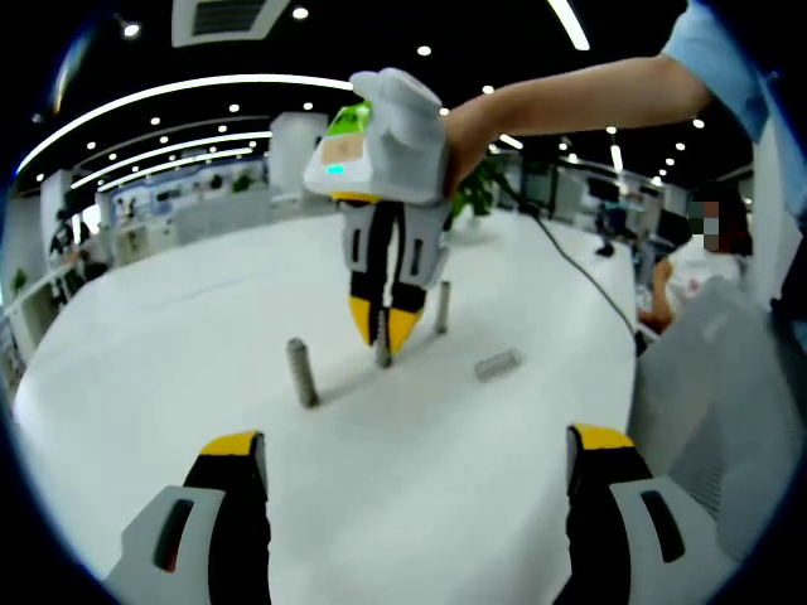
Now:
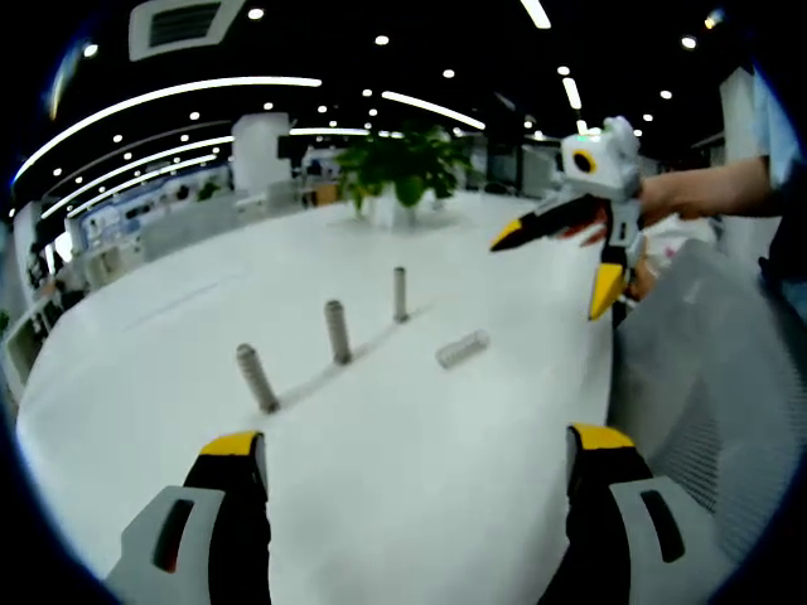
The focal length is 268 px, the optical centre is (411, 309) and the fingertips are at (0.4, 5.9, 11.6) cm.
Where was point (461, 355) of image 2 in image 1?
[497, 371]
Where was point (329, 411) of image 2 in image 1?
[370, 411]
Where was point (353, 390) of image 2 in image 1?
[392, 393]
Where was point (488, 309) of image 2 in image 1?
[525, 328]
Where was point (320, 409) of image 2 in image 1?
[362, 408]
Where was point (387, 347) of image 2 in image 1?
[427, 355]
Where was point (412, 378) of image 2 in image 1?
[451, 388]
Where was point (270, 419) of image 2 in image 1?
[309, 413]
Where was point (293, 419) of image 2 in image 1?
[331, 416]
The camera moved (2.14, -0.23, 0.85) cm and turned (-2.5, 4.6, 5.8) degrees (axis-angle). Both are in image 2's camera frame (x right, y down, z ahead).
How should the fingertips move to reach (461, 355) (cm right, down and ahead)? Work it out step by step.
In image 1: (497, 371)
Lens distortion: too large to triangulate
Depth ≈ 23.4 cm
Right of the camera ≈ 4.5 cm
Down from the camera ≈ 4.2 cm
From the fingertips = (right, down, depth) - fingertips = (4.5, 4.2, 23.4) - (0.4, 5.9, 11.6) = (4.1, -1.7, 11.8) cm
If I closed now, would that point be between the fingertips? no
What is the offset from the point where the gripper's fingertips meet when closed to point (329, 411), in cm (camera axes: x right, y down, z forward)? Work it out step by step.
In image 1: (370, 411)
Lens distortion: too large to triangulate
Depth ≈ 18.0 cm
Right of the camera ≈ -6.0 cm
Down from the camera ≈ 7.5 cm
From the fingertips = (right, down, depth) - fingertips = (-6.0, 7.5, 18.0) - (0.4, 5.9, 11.6) = (-6.4, 1.6, 6.4) cm
If I closed now, would that point be between the fingertips? no
